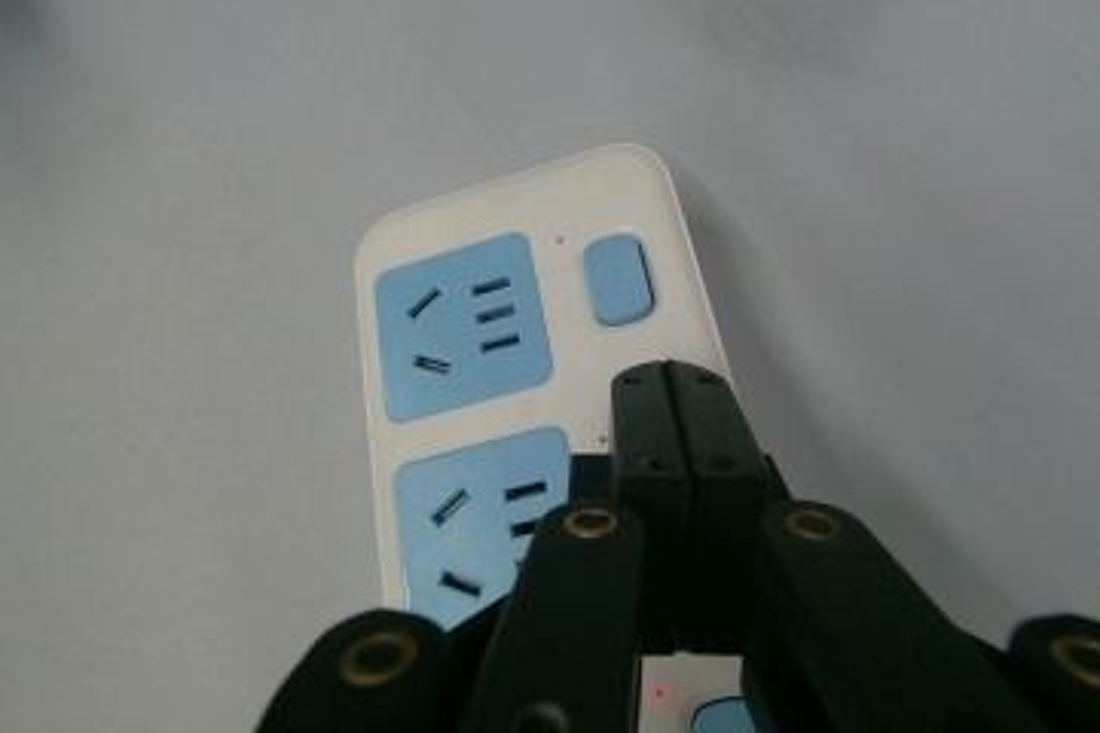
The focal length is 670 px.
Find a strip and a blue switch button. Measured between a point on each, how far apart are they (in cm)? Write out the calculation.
Strip: pixel (453, 368), depth ≈ 12.8 cm
Blue switch button: pixel (615, 276), depth ≈ 12.6 cm
Gap in the image plane ≈ 3.6 cm
Depth gap = 12.8 − 12.6 = 0.2 cm
Total distance = √(gap in the image plane² + depth gap²) = √(3.6² + 0.2²) = 3.6 cm
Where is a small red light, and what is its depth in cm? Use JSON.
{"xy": [658, 697], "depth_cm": 8.9}
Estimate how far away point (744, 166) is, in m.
0.163
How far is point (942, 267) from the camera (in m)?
0.145
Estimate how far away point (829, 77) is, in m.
0.166
